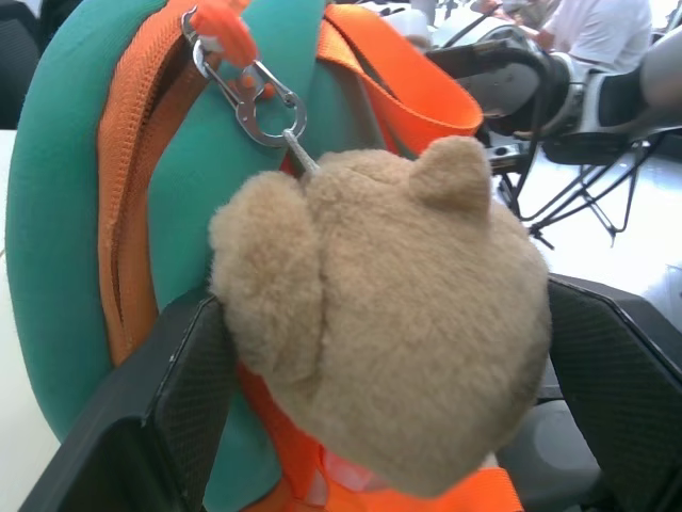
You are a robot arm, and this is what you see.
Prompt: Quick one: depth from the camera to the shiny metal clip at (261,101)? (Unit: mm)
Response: About 94 mm from the camera.

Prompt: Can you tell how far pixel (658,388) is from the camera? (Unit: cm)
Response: Its depth is about 6.2 cm.

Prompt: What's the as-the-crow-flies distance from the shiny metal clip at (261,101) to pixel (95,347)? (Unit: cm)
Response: It's about 6.6 cm.

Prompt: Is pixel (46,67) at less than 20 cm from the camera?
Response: yes

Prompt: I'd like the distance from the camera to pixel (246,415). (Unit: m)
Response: 0.100 m from the camera.

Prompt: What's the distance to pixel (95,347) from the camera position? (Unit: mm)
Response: About 93 mm.

